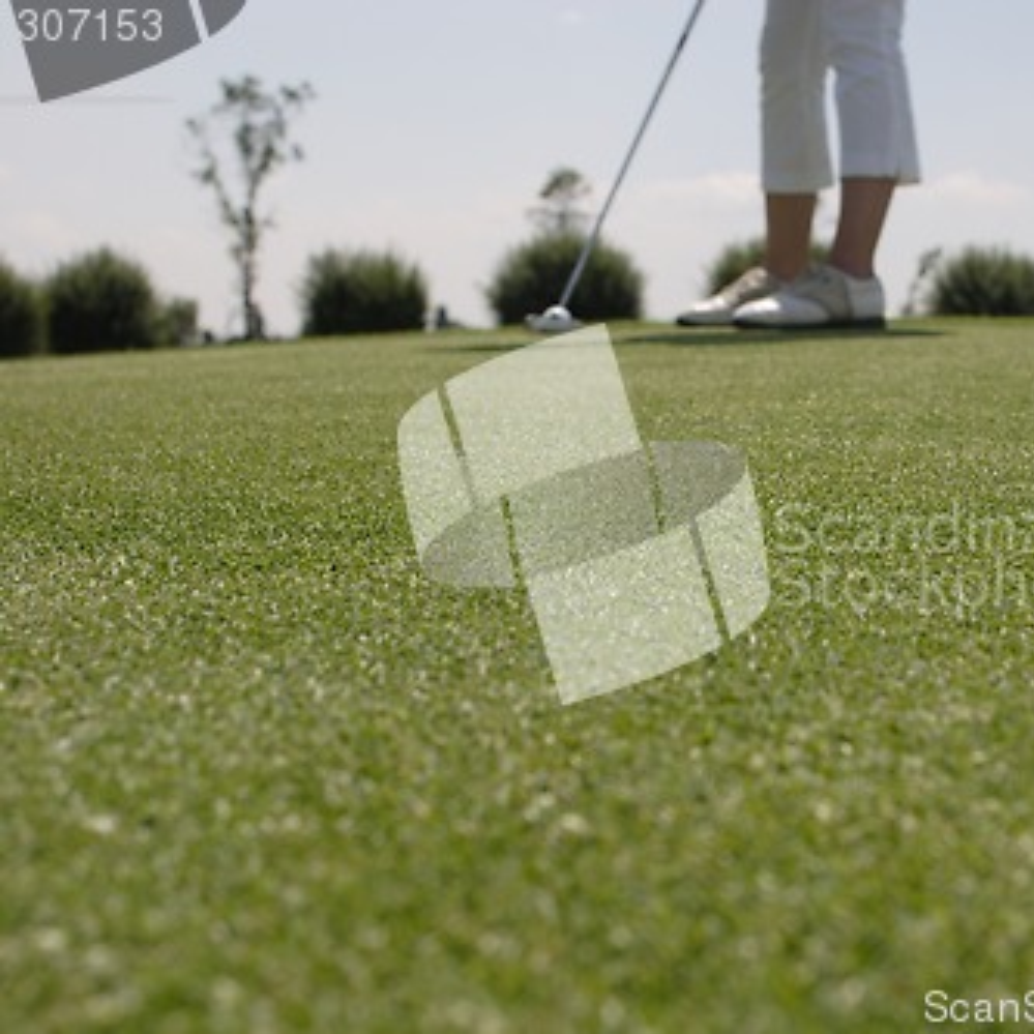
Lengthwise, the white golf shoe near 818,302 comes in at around 0.26 m.
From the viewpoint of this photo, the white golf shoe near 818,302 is 4.36 m away.
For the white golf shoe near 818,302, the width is 0.10 m.
